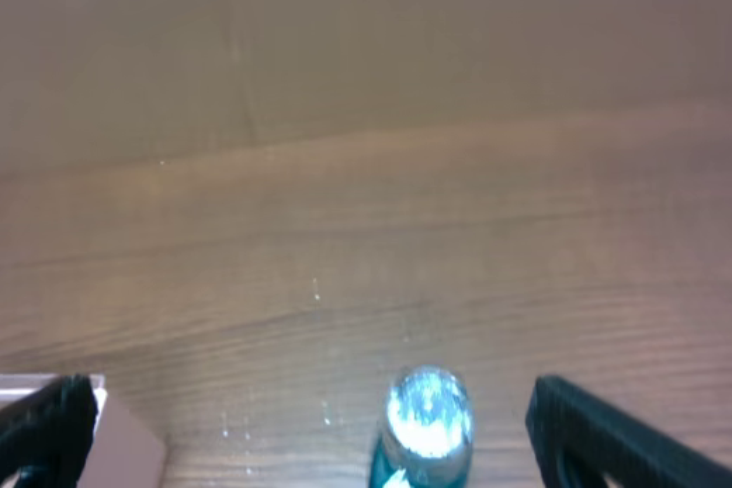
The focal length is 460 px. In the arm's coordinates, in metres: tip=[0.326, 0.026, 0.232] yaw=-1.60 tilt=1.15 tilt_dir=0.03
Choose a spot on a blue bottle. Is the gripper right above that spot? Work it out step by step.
Blue bottle: pixel (430, 418)
Going straight down, the gripper lands: below the image
Gap right in the image ≈ 0.033 m
Gap up in the image ≈ 0.019 m
Image right, in the arm's axes = (cos(yaw), sin(yaw)) = (cos(-1.60), sin(-1.60)) = (-0.029, -1.000)
Image up, in the arm's axes = (-sin(yaw), cos(yaw)) = (1.000, -0.029)
Move = gap right × image right + gap up × image up = 0.033 × (-0.029, -1.000) + 0.019 × (1.000, -0.029) = (0.018, -0.034) m
Goal = tip + move = (0.326, 0.026) + (0.018, -0.034) = (0.344, -0.008) m
Length of the move = √(0.018² + (-0.034)²) = 0.038 m
Lined up (within 0.02 m)? 0.038 ≥ 0.02, so no
